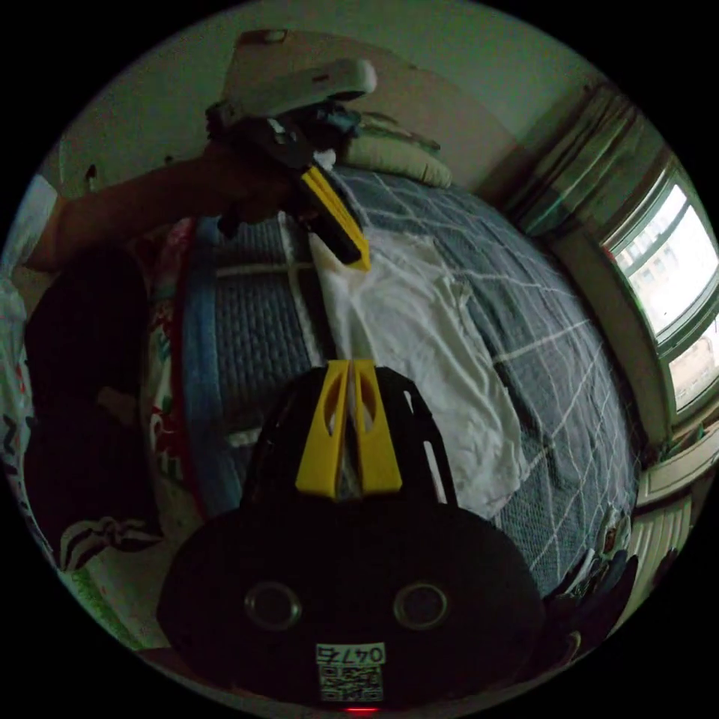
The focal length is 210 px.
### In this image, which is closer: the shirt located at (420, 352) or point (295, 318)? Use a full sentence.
When the shirt located at (420, 352) and point (295, 318) are compared by distance to the camera, the closer is point (295, 318).

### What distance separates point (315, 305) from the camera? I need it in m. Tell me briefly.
Measured from the camera, point (315, 305) is 0.237 m away.

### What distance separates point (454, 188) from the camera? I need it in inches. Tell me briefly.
The distance from the camera to point (454, 188) is 33.4 in.

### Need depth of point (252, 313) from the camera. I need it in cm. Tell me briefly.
Looking through the camera, point (252, 313) is about 20.6 cm away.

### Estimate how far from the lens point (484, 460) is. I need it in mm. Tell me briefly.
Along the camera's viewing axis, point (484, 460) is 234 mm out.

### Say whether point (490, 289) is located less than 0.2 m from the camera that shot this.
no

